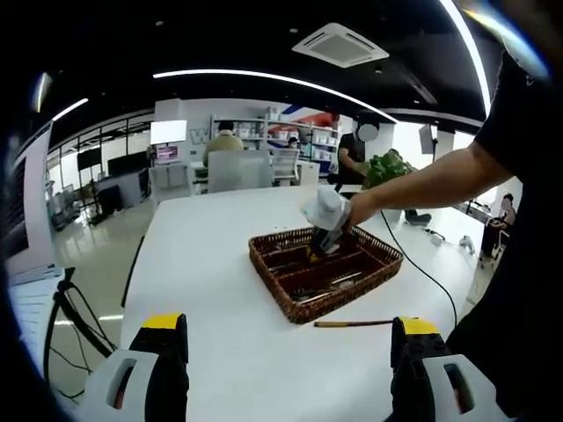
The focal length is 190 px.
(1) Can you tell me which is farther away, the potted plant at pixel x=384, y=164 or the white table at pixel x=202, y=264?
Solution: The potted plant sits farther back.
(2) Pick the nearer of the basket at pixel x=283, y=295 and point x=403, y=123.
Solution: The basket at pixel x=283, y=295, I think.
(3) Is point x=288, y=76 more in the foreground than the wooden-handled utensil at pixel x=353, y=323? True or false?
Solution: false
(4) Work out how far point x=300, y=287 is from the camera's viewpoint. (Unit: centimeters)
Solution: Point x=300, y=287 sits about 38.3 cm away.
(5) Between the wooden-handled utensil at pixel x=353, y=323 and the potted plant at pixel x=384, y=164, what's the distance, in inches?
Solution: Around 29.7 in, point to point.
